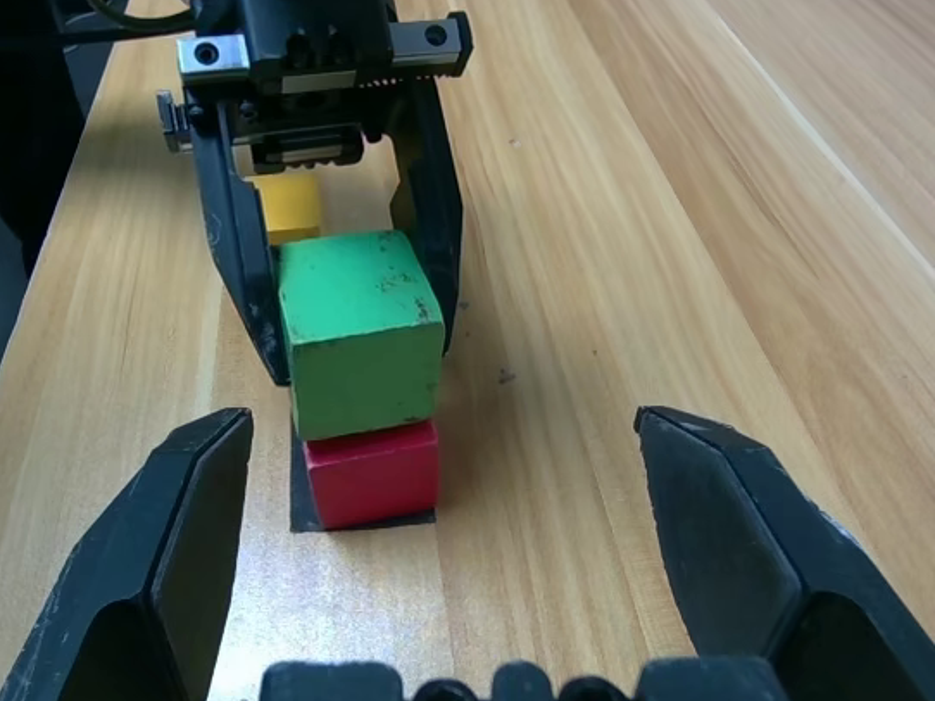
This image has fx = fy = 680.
Query: Suppose the picture is drawn on a screen starting at its top row. Which shows up first, the red block near (373, 475) or the green block near (357, 303)?
Result: The green block
Query: Reading the picture as a north-up map, is the red block near (373, 475) further south than the green block near (357, 303)?
Result: Yes
